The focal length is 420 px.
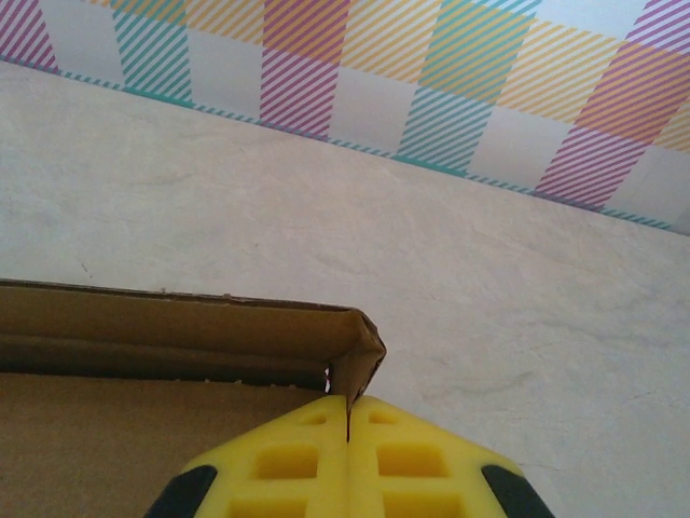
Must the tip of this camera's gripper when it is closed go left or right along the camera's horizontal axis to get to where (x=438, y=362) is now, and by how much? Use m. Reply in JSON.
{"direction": "right", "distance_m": 0.072}

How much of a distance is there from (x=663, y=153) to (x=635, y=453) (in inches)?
13.37

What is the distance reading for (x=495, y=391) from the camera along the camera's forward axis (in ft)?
1.003

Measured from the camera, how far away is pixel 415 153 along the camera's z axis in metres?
0.515

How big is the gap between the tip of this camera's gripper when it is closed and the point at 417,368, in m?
0.227

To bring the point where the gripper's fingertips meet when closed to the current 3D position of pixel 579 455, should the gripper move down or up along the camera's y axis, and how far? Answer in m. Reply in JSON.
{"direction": "down", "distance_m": 0.096}

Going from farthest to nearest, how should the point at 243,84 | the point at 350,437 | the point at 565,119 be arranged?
1. the point at 243,84
2. the point at 565,119
3. the point at 350,437

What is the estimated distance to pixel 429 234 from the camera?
1.356 ft

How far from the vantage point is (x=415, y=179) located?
474 millimetres

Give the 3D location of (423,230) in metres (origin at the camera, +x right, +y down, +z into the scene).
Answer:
(0.081, -0.029, 0.415)

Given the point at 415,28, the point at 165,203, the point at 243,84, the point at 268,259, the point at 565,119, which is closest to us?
the point at 268,259

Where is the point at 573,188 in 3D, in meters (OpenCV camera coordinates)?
(0.282, -0.087, 0.508)

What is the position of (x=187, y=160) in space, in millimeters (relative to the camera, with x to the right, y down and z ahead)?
(-155, -102, 429)

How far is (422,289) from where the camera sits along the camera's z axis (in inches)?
14.25

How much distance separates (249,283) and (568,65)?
377 millimetres

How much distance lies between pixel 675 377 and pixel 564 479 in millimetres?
155

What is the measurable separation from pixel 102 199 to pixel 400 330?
0.927 ft

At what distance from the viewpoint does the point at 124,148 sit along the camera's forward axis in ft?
1.397

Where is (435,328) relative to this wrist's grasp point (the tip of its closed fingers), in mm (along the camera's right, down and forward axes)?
(74, 19, 244)

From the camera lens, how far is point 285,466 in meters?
0.073

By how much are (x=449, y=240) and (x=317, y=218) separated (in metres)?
0.130

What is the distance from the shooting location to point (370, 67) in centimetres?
45.6

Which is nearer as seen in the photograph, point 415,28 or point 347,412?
point 347,412

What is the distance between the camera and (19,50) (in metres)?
0.517

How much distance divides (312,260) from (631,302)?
302mm

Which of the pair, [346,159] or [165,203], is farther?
[346,159]
